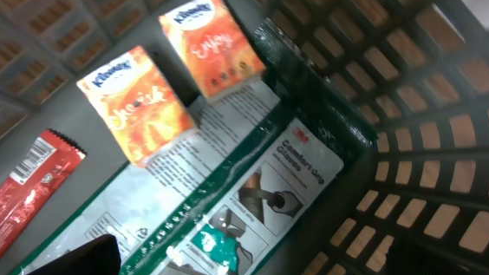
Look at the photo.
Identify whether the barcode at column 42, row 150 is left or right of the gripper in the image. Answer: left
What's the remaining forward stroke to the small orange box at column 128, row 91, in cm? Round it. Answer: 12 cm
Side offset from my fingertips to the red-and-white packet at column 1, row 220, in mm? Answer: 175 mm to the left
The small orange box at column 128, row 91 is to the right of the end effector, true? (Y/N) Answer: N
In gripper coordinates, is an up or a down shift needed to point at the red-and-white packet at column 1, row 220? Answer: down
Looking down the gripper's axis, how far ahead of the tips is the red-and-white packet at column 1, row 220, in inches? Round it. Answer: 3 in
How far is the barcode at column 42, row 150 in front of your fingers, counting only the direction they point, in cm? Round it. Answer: 11 cm
